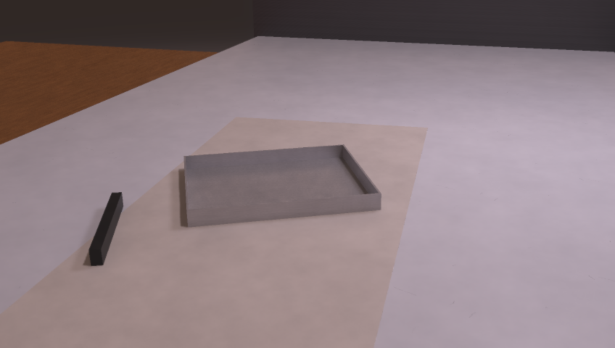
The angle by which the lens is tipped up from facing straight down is 69 deg.
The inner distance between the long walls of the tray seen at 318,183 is 0.163 metres.
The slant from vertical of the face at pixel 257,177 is 90 deg.
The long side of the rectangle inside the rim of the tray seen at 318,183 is 0.197 metres.
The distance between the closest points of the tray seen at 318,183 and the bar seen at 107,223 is 0.067 metres.
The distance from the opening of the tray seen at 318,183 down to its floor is 0.017 metres.
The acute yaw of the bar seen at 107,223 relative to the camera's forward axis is 6 deg.
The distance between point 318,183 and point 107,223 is 0.247 metres.
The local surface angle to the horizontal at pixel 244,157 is 90 deg.
